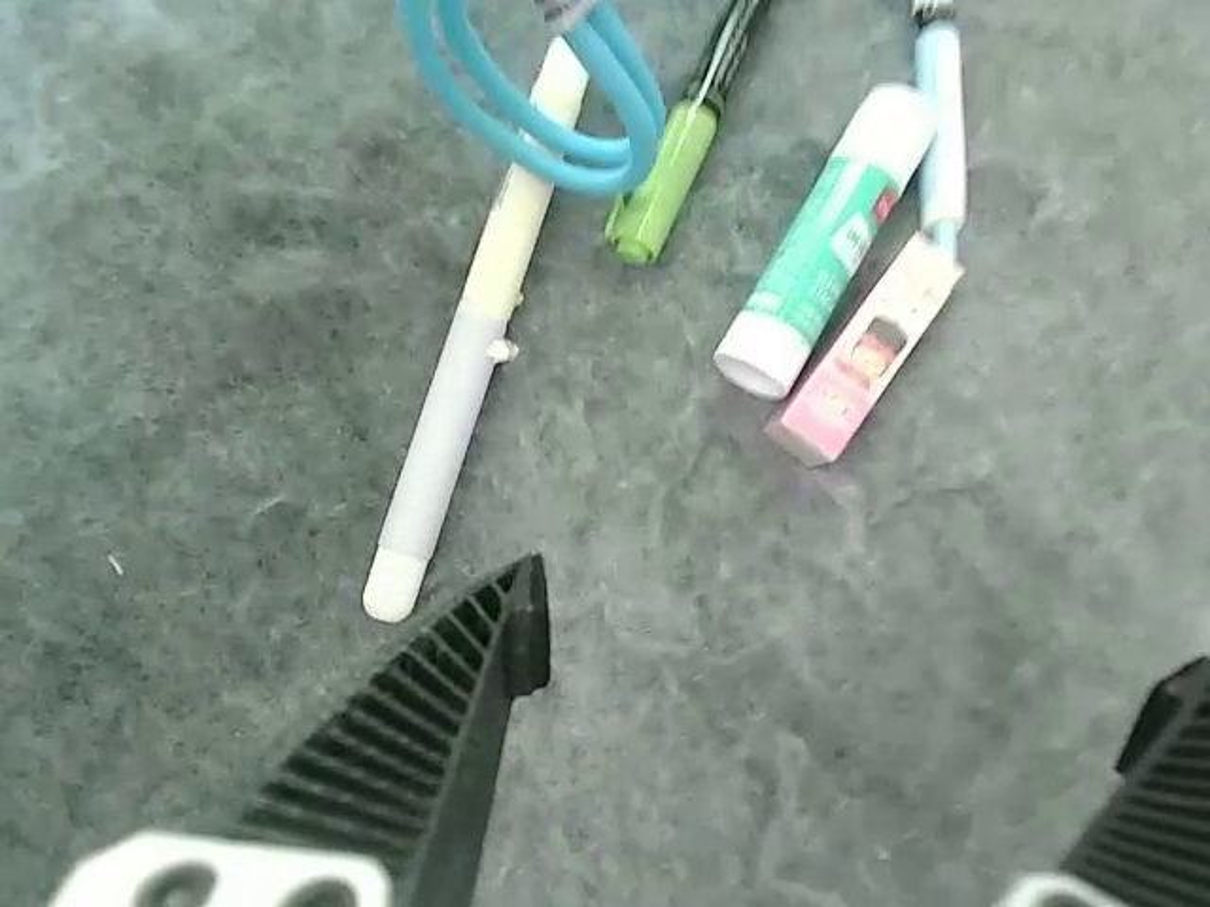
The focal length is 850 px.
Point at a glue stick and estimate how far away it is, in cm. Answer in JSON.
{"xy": [762, 354], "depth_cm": 19.5}
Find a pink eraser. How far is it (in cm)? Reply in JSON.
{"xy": [842, 388], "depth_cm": 19.8}
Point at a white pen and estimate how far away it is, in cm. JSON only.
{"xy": [477, 348], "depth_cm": 19.5}
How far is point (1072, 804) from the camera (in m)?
0.204
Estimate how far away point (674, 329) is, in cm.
20.6
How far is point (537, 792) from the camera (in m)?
0.190
